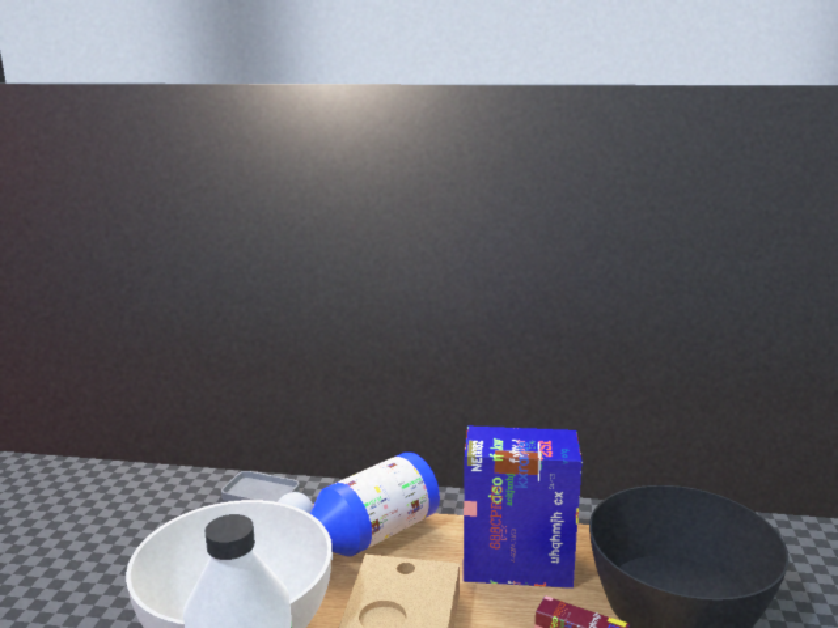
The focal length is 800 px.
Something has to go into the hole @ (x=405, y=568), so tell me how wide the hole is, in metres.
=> 0.017 m
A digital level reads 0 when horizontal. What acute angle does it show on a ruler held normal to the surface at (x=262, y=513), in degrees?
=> 5°
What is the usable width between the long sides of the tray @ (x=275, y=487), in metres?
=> 0.046 m
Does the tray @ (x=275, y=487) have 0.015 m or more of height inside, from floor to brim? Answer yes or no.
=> no
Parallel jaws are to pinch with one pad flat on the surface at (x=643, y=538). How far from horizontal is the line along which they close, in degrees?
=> 20°
